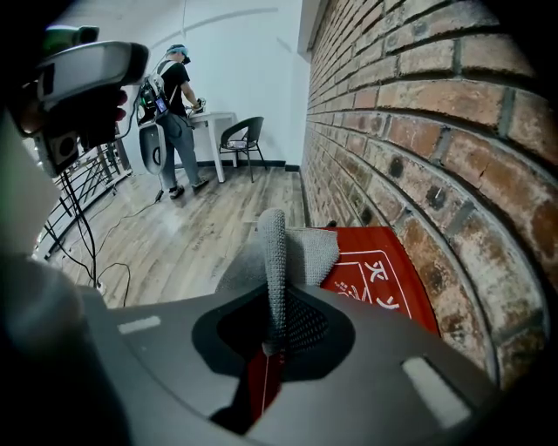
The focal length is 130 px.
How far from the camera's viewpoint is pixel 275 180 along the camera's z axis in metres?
1.52

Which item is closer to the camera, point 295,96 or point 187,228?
point 187,228

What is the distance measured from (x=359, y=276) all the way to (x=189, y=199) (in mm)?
1505

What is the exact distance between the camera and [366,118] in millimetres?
227

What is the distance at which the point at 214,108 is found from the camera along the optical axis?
4.389ft

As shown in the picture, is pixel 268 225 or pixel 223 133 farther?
pixel 223 133

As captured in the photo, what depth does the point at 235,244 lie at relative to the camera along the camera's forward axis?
807 millimetres

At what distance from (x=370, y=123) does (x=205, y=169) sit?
7.138ft

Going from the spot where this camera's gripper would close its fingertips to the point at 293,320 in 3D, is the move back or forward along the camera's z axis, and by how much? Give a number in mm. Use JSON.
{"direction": "back", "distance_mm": 25}

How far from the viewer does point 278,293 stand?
8.6cm

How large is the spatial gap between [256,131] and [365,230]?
5.054 feet

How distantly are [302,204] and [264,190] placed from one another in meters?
0.43

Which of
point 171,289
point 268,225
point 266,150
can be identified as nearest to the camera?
point 268,225

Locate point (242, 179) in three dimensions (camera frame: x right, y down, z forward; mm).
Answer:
(-428, -467, 1533)

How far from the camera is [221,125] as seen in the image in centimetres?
144.3

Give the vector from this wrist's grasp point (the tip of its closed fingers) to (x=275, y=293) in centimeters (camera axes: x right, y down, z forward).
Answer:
(0.5, 0.1, -2.1)

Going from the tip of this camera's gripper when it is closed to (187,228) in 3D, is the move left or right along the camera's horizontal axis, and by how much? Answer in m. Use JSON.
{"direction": "left", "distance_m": 0.694}

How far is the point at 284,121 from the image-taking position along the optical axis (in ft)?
4.66

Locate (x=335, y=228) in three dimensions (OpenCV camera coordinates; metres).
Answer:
(0.073, 0.013, 0.161)

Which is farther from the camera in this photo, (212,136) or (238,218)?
(212,136)

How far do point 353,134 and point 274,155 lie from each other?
5.283 feet

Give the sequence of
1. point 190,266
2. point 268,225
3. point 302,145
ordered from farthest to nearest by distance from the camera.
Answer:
1. point 302,145
2. point 190,266
3. point 268,225

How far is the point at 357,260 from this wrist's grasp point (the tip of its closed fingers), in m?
0.09

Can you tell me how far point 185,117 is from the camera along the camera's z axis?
0.94 metres

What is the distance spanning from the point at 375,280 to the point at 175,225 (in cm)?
123.5

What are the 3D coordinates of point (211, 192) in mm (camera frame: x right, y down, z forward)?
(-706, -269, 1295)

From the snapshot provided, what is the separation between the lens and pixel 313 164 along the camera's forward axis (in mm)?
862
